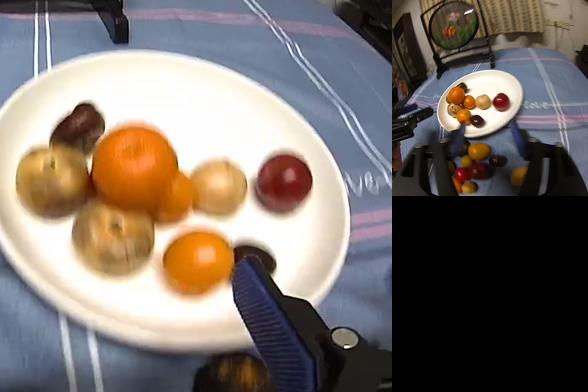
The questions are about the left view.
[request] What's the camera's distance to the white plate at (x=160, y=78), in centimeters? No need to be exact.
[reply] 32 cm
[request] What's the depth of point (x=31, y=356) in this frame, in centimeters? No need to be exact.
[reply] 17 cm
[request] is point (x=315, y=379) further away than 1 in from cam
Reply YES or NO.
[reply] YES
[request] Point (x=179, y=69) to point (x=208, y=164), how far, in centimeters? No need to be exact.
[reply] 12 cm
